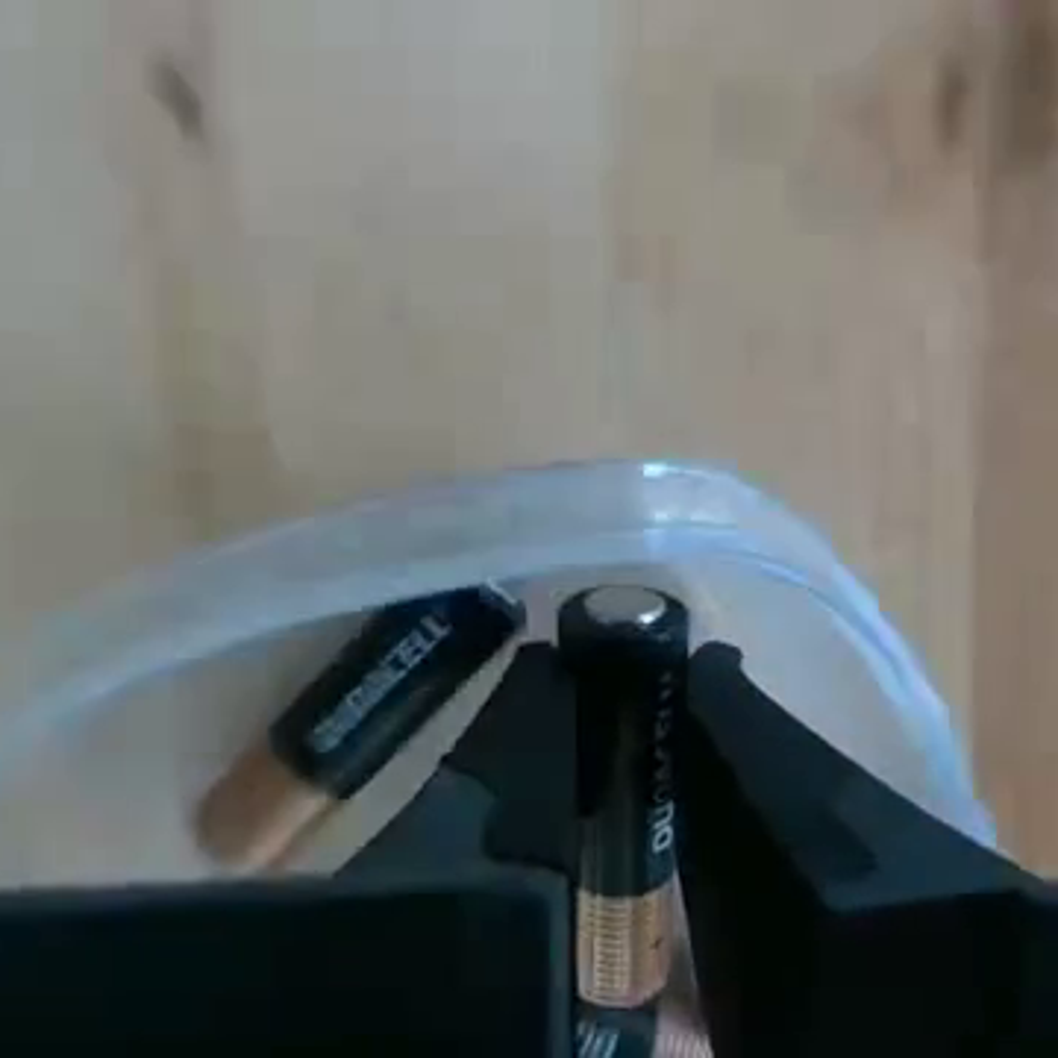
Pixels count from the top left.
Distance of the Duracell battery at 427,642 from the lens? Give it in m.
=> Roughly 0.12 meters.
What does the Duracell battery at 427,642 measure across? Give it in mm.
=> Looks like 13 millimeters.
